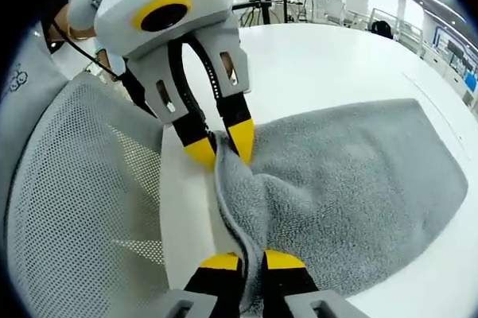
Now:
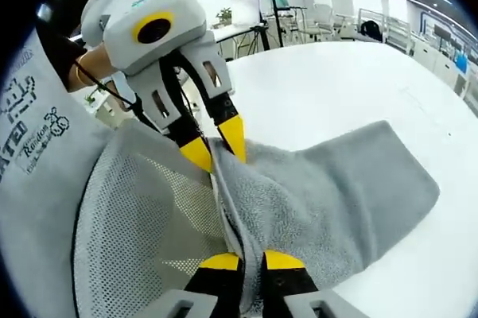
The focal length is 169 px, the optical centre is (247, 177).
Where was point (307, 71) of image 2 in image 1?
[311, 46]
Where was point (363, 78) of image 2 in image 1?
[376, 64]
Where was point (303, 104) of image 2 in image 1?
[300, 74]
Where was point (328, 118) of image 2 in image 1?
[329, 92]
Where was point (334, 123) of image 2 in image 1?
[337, 98]
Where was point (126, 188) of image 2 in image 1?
[62, 150]
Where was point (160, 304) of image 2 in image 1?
on the gripper
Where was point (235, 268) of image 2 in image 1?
on the gripper
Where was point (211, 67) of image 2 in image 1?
moved
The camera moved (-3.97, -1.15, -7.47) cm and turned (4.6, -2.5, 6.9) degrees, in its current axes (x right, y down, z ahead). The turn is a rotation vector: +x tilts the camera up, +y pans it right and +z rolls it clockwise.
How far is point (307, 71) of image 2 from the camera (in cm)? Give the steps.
Match in image 1: (311, 46)
Lens distortion: too large to triangulate
Depth by eye: about 40.6 cm
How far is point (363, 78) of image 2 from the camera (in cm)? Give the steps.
Match in image 1: (376, 64)
Lens distortion: too large to triangulate
Depth by eye: about 34.4 cm
